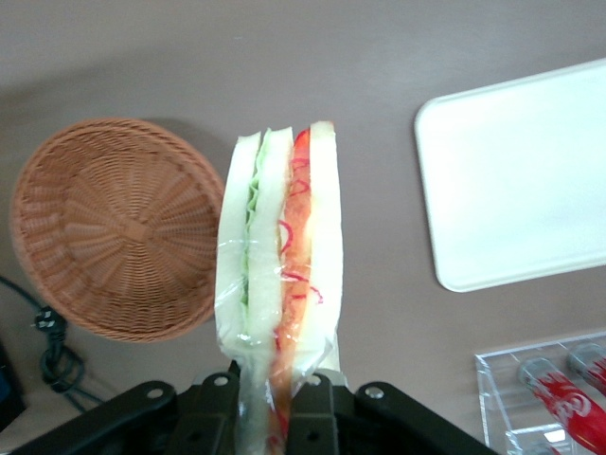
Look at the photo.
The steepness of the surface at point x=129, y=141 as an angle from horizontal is 60°.
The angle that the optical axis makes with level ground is 76°.
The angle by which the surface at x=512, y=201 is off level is 0°.
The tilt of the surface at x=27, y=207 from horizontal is 55°.
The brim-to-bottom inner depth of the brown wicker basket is 4.4cm.
